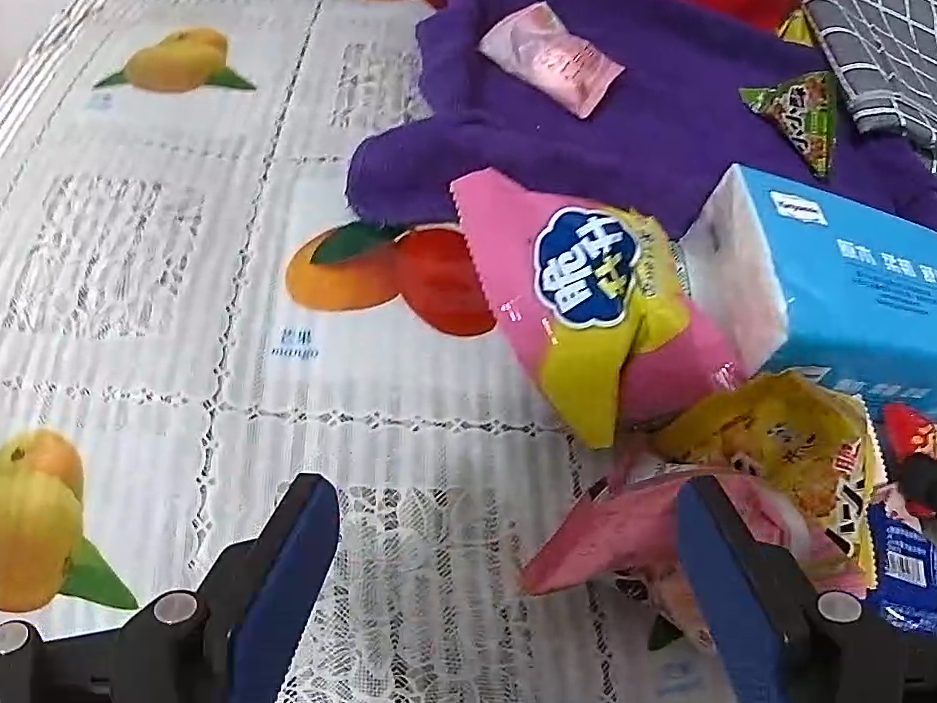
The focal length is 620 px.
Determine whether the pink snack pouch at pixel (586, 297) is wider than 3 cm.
Yes.
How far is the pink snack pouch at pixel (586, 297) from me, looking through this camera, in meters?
0.185 m, roughly.
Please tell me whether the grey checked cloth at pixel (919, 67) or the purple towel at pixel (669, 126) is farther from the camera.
My answer is the grey checked cloth.
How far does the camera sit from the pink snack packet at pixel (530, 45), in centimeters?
Somewhere near 31.0 cm.
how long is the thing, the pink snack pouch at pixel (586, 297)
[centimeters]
8.8 cm, roughly.
